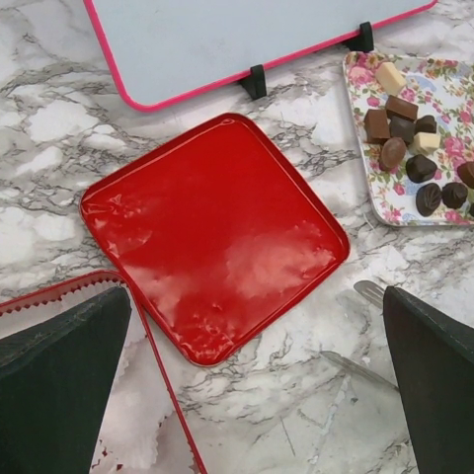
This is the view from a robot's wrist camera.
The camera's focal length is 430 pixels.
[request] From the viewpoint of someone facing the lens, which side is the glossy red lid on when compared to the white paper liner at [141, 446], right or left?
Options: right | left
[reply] left
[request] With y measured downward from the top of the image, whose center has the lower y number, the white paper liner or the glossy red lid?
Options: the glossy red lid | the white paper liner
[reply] the glossy red lid
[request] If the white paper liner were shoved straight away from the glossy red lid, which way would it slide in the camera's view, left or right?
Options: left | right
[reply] left
